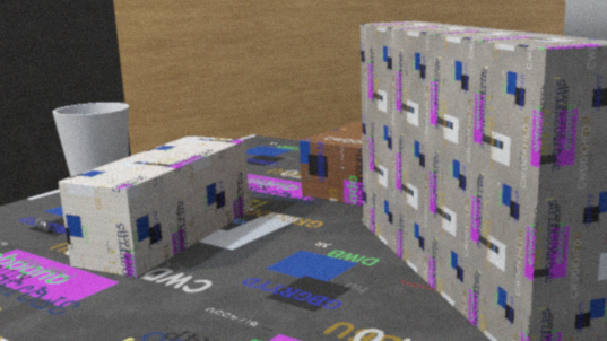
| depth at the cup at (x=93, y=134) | 78.3 centimetres |
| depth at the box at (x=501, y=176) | 42.2 centimetres |
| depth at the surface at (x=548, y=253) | 39.7 centimetres |
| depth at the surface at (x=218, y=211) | 68.9 centimetres |
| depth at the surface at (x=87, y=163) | 79.4 centimetres |
